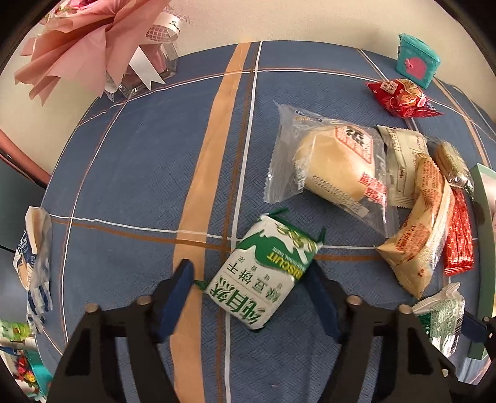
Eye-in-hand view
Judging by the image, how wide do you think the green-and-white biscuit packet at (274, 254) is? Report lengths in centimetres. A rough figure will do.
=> 4 cm.
